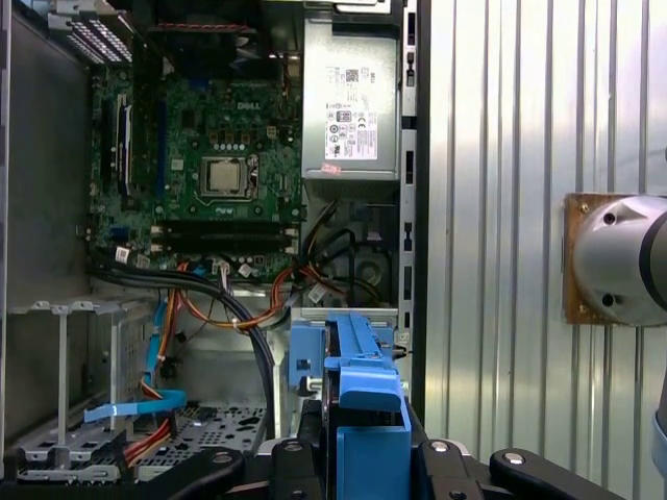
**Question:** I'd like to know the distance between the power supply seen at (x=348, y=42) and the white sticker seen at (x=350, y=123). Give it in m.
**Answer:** 0.07 meters

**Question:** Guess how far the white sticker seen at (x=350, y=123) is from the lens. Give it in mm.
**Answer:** 335 millimeters

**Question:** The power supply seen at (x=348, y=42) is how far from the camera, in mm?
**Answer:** 337 millimeters

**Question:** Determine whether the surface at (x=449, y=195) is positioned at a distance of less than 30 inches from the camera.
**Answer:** yes

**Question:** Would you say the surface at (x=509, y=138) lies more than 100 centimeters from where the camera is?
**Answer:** no

